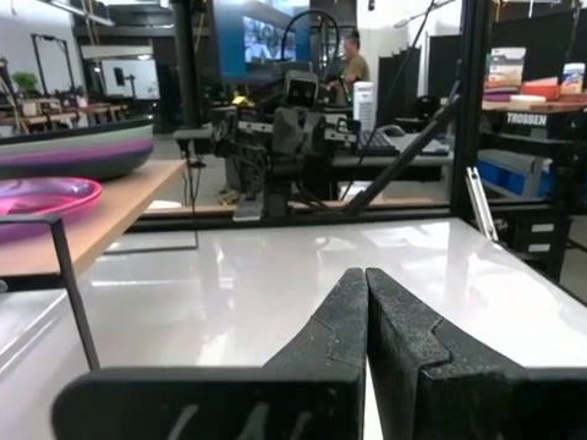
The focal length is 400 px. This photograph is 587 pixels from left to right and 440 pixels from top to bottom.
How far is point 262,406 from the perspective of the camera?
0.035 meters

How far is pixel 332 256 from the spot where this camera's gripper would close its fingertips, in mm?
485

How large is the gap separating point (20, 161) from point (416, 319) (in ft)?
1.452

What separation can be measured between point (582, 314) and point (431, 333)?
1.470ft

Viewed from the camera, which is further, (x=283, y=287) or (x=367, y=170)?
(x=367, y=170)

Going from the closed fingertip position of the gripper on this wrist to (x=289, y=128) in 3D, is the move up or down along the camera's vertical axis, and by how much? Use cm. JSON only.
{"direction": "up", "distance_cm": 14.5}

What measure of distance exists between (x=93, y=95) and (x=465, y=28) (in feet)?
13.745

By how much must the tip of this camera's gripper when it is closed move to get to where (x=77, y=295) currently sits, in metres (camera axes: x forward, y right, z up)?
(0.143, -0.150, -0.026)

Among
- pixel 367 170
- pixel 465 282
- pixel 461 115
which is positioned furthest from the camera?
pixel 367 170

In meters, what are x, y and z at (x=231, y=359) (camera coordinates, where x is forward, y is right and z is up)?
(0.370, -0.056, -0.129)

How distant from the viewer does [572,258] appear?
230.3 centimetres

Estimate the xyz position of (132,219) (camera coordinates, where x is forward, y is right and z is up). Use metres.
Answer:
(0.369, -0.143, 0.000)

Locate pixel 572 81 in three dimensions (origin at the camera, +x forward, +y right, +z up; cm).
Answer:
(209.5, 158.0, 78.7)

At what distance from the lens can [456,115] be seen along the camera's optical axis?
0.705 metres

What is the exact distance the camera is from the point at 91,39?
3.979 metres

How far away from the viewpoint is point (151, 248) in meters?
0.651

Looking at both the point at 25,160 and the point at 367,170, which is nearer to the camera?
the point at 25,160

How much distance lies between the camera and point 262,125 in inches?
22.66

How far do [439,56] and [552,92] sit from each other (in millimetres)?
1688

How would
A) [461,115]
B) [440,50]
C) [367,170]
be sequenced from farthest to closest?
1. [440,50]
2. [367,170]
3. [461,115]

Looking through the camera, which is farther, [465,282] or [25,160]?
[465,282]

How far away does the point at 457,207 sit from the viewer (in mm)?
736

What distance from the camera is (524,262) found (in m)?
0.533

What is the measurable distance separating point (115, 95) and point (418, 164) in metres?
3.931

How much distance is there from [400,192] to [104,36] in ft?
13.378

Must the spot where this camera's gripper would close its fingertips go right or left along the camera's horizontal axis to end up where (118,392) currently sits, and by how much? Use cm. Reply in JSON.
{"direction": "left", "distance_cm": 3.5}

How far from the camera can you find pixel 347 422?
0.116 ft
